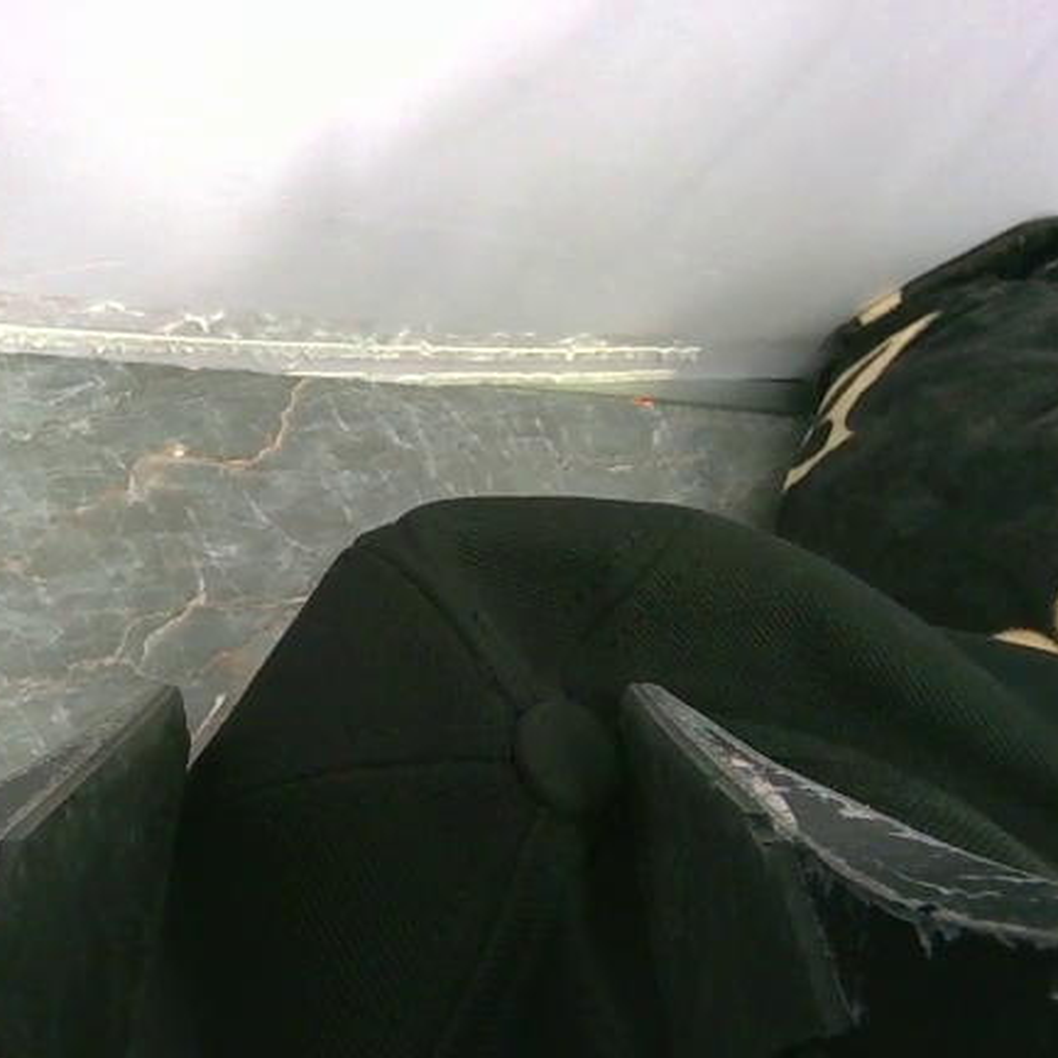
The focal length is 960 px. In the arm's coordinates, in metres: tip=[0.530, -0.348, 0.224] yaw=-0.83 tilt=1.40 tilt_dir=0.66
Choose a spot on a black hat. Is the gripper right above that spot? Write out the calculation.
Black hat: at (493, 924)
Spot straight below the gripper: (399, 709)
Gap right in the picture ≈ 0.008 m
Gap up in the picture ≈ -0.034 m
Picture right, in the arm's axes = (cos(yaw), sin(yaw)) = (cos(-0.83), sin(-0.83)) = (0.675, -0.738)
Picture up, in the arm's axes = (-sin(yaw), cos(yaw)) = (0.738, 0.675)
Move = gap right × picture right + gap up × picture up = 0.008 × (0.675, -0.738) + (-0.034) × (0.738, 0.675) = (-0.020, -0.029) m
Goal = tip + move = (0.530, -0.348) + (-0.020, -0.029) = (0.510, -0.377) m
Distance to move = √((-0.020)² + (-0.029)²) = 0.035 m
Lined up (within 0.02 m)? 0.035 ≥ 0.02, so no
